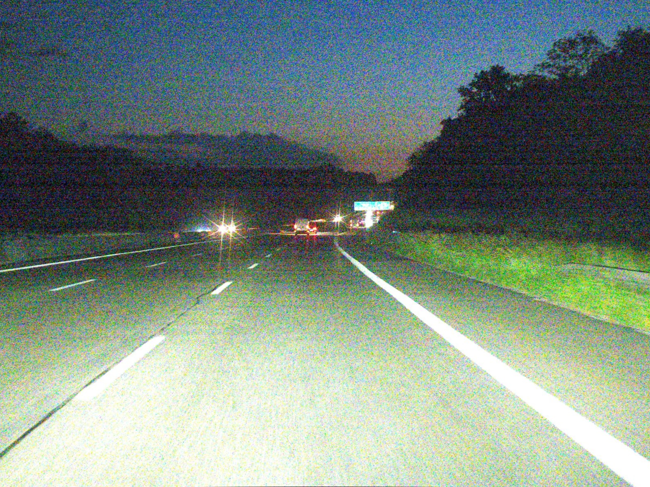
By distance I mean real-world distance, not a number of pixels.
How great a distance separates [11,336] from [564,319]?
9.31 m

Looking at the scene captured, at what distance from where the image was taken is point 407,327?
20684mm

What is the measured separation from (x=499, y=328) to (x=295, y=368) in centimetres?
668

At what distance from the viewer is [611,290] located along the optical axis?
77.2 ft

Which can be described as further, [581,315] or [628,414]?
[581,315]

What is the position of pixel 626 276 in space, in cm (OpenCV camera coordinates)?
(495, 55, 2289)

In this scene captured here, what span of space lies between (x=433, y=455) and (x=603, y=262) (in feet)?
59.6

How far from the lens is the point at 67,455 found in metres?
8.88

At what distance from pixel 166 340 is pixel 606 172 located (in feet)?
113

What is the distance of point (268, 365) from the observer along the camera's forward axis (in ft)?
48.5

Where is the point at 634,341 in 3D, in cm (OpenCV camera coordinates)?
(416, 130, 1873)

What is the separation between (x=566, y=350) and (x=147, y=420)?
26.1ft

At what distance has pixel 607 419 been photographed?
36.3 ft

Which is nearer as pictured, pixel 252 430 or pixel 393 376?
pixel 252 430

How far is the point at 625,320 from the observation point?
863 inches

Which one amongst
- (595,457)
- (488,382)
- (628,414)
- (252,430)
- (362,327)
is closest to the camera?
(595,457)

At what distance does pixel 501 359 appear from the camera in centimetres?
1576

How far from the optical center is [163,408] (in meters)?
11.2

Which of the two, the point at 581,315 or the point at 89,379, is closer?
the point at 89,379

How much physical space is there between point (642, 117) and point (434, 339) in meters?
32.1

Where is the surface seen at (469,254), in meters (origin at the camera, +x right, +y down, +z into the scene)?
(4.74, 0.36, 45.70)

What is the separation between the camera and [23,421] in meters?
10.4

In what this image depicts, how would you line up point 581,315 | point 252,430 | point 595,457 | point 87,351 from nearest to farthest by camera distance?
point 595,457, point 252,430, point 87,351, point 581,315
